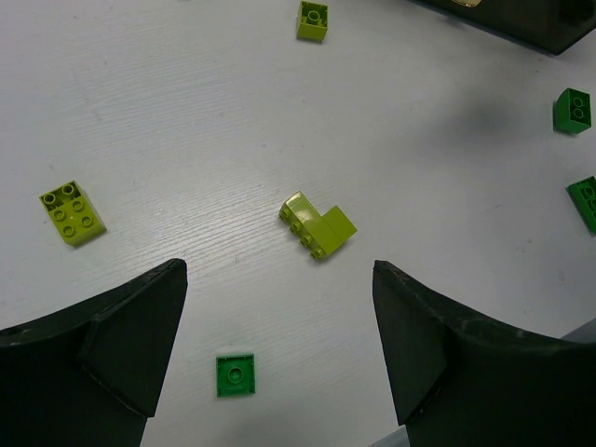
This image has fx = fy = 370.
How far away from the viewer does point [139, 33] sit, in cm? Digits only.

38.2

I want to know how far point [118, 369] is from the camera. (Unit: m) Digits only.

0.093

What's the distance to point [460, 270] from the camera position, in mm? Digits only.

388

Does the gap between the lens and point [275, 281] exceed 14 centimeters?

yes

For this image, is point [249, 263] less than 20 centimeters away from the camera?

no

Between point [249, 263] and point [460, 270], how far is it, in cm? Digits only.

22.4

